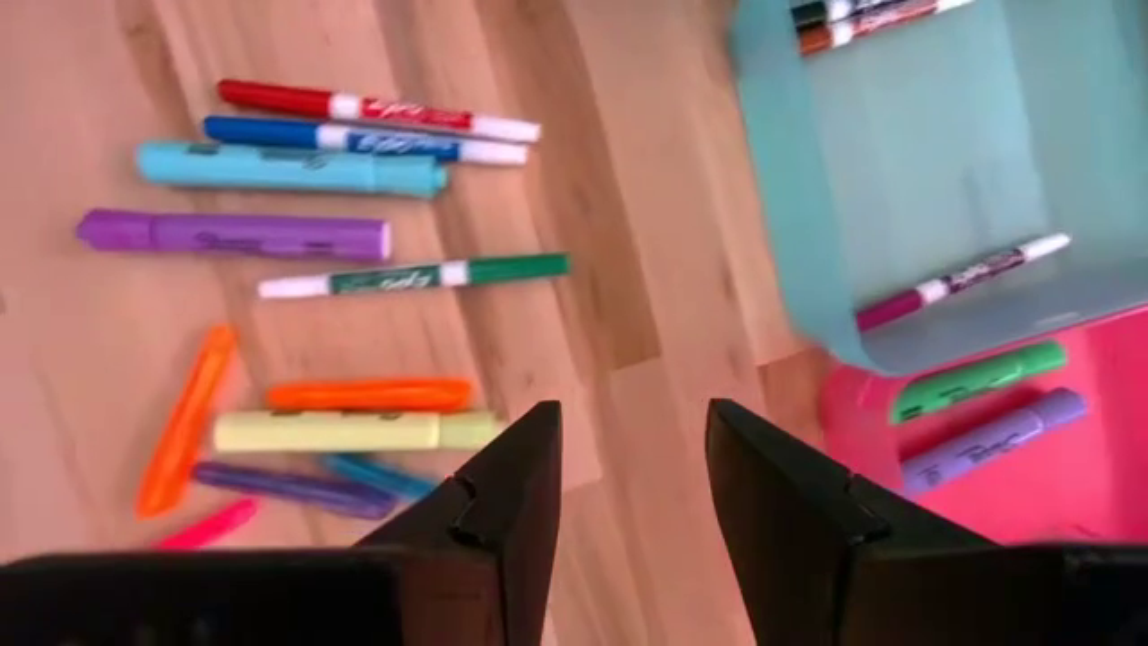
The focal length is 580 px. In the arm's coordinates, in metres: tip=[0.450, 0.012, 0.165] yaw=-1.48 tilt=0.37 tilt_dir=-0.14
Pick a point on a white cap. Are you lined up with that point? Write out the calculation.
White cap: at (488, 126)
Where the gripper would land: (574, 365)
Gap right in the image ≈ -0.039 m
Gap up in the image ≈ 0.108 m
Image right, in the arm's axes = (cos(yaw), sin(yaw)) = (cos(-1.48), sin(-1.48)) = (0.091, -0.996)
Image up, in the arm's axes = (-sin(yaw), cos(yaw)) = (0.996, 0.091)
Move = gap right * image right + gap up * image up = -0.039 * (0.091, -0.996) + 0.108 * (0.996, 0.091) = (0.104, 0.049) m
Target = tip + move = (0.450, 0.012) + (0.104, 0.049) = (0.554, 0.061) m
Length of the move = sqrt(0.104^2 + 0.049^2) = 0.115 m
Lined up (within 0.02 m)? 0.115 >= 0.02, so no
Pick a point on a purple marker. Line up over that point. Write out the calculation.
Purple marker: at (284, 235)
Where the gripper would land: (574, 365)
Gap right in the image ≈ -0.124 m
Gap up in the image ≈ 0.057 m
Image right, in the arm's axes = (cos(yaw), sin(yaw)) = (cos(-1.48), sin(-1.48)) = (0.091, -0.996)
Image up, in the arm's axes = (-sin(yaw), cos(yaw)) = (0.996, 0.091)
Move = gap right * image right + gap up * image up = -0.124 * (0.091, -0.996) + 0.057 * (0.996, 0.091) = (0.045, 0.129) m
Target = tip + move = (0.450, 0.012) + (0.045, 0.129) = (0.495, 0.141) m
Length of the move = sqrt(0.045^2 + 0.129^2) = 0.137 m
Lined up before moving (within 0.02 m)? 0.137 >= 0.02, so no
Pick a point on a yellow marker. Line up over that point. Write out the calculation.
Yellow marker: at (320, 431)
Where the gripper would land: (574, 365)
Gap right in the image ≈ -0.111 m
Gap up in the image ≈ -0.027 m
Image right, in the arm's axes = (cos(yaw), sin(yaw)) = (cos(-1.48), sin(-1.48)) = (0.091, -0.996)
Image up, in the arm's axes = (-sin(yaw), cos(yaw)) = (0.996, 0.091)
Move = gap right * image right + gap up * image up = -0.111 * (0.091, -0.996) + (-0.027) * (0.996, 0.091) = (-0.037, 0.108) m
Target = tip + move = (0.450, 0.012) + (-0.037, 0.108) = (0.413, 0.120) m
Length of the move = sqrt((-0.037)^2 + 0.108^2) = 0.114 m
Lined up before moving (within 0.02 m)? 0.114 >= 0.02, so no
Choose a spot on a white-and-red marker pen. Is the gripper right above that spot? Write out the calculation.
White-and-red marker pen: at (325, 104)
Where the gripper would land: (574, 365)
Gap right in the image ≈ -0.109 m
Gap up in the image ≈ 0.113 m
Image right, in the arm's axes = (cos(yaw), sin(yaw)) = (cos(-1.48), sin(-1.48)) = (0.091, -0.996)
Image up, in the arm's axes = (-sin(yaw), cos(yaw)) = (0.996, 0.091)
Move = gap right * image right + gap up * image up = -0.109 * (0.091, -0.996) + 0.113 * (0.996, 0.091) = (0.103, 0.119) m
Target = tip + move = (0.450, 0.012) + (0.103, 0.119) = (0.553, 0.131) m
Length of the move = sqrt(0.103^2 + 0.119^2) = 0.157 m
Lined up (within 0.02 m)? 0.157 >= 0.02, so no
